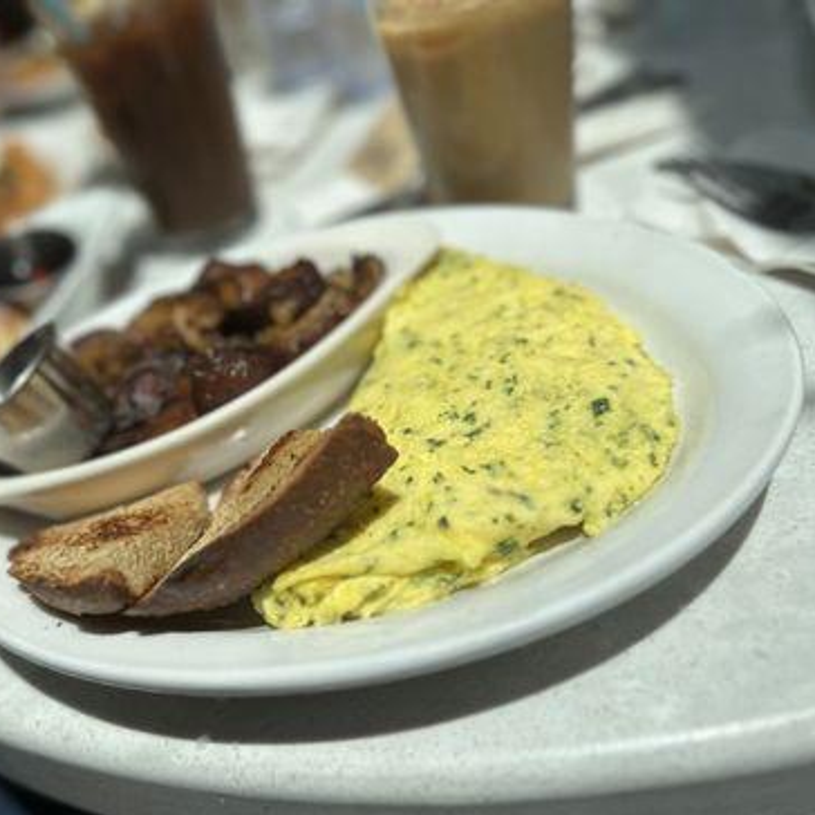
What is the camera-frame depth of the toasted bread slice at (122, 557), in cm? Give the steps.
Edges: (12, 577), (211, 512)
Physical size across the line of sight ≈ 6.7 cm
Size in the image = √((211 - 12)² + (577 - 512)²) = 209 px
Focal length ≈ 1010 px
Depth = focal length × physical size / size in the image = 1010 × 6.7 / 209 = 32.4 cm
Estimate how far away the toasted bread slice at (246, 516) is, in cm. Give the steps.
Edges: (135, 616), (371, 417)
Physical size across the line of sight ≈ 8.7 cm
Size in the image = √((371 - 135)² + (616 - 417)²) = 309 px
Depth = focal length × physical size / size in the image = 1010 × 8.7 / 309 = 28.4 cm
